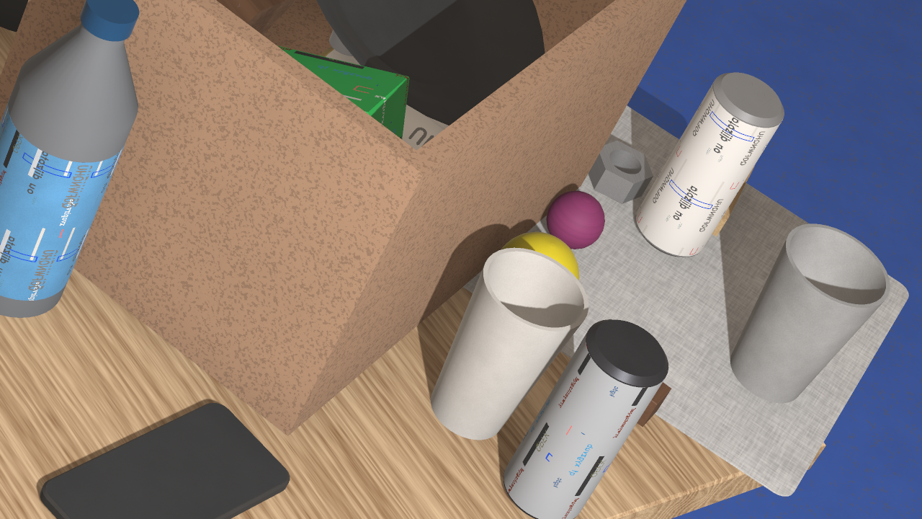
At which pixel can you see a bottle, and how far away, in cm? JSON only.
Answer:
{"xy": [62, 153], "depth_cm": 151.8}

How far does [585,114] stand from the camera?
1.760 metres

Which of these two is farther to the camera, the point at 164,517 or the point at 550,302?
the point at 550,302

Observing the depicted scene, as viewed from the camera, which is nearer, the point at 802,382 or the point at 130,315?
the point at 130,315

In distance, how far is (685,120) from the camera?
3.202 meters

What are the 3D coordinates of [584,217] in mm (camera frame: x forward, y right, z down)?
(1826, 83, -28)

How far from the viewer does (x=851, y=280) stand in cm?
181.0

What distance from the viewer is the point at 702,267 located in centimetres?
189.8

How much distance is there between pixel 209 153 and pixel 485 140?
159 millimetres

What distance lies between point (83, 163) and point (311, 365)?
0.180m

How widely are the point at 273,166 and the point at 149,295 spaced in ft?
0.472

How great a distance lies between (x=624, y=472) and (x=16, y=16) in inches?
19.60

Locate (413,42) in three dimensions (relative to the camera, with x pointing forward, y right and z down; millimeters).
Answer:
(1723, -30, -138)

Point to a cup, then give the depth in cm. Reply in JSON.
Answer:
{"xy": [807, 311], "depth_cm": 175.7}

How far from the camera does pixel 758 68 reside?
3.344 m

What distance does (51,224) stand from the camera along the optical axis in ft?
5.101

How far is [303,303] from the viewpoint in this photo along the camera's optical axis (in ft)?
5.145

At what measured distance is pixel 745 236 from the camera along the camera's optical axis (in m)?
1.943

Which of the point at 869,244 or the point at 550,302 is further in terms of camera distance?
the point at 869,244
